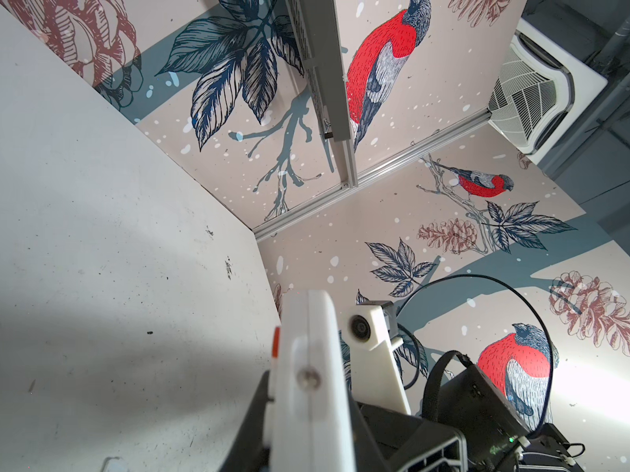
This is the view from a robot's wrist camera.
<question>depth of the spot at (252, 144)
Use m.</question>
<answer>Approximately 0.698 m</answer>
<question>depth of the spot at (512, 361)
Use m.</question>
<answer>Approximately 0.728 m</answer>
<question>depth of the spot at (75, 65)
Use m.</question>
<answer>Approximately 0.402 m</answer>
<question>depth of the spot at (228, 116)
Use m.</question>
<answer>Approximately 0.602 m</answer>
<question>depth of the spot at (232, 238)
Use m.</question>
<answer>Approximately 0.736 m</answer>
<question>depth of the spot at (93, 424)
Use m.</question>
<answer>Approximately 0.221 m</answer>
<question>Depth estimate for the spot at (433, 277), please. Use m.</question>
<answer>Approximately 0.836 m</answer>
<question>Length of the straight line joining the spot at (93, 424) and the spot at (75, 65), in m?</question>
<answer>Approximately 0.488 m</answer>
